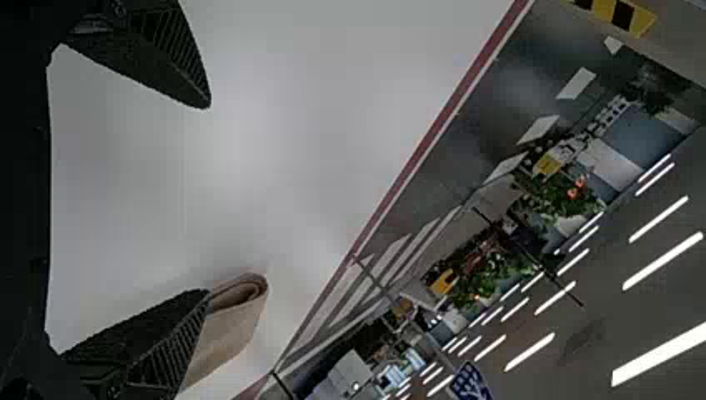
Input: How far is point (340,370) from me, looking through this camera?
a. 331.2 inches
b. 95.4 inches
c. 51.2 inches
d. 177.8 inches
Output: a
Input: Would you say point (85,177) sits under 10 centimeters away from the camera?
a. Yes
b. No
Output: b
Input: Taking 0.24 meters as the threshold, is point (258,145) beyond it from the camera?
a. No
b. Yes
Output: b
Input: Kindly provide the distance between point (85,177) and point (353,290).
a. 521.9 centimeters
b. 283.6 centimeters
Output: a
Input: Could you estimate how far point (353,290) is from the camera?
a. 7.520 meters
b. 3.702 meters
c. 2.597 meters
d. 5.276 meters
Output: d
